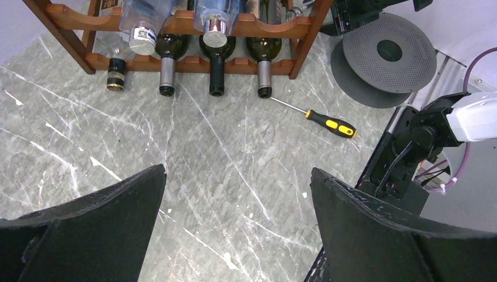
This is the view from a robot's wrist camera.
Q: If a box is put right beside the silver cap at 214,26 on its right-hand side in the picture, is it horizontally closer to the screwdriver at 339,126 than the silver cap at 214,26 is?
A: yes
Q: In an image editor, if I drag the bottle at 218,54 horizontally until it overlaps the gripper, which direction, right or left, do I drag?
A: right
Q: If the image were flipped top-to-bottom, would the screwdriver at 339,126 lie to the left or right of the bottle at 218,54?
A: right
Q: Turn the image upside down: which of the screwdriver at 339,126 or the silver cap at 214,26 would now appear higher?
A: the screwdriver
Q: Compared with the bottle at 218,54, does the screwdriver at 339,126 have more room between it and the photo's top edge?
A: yes
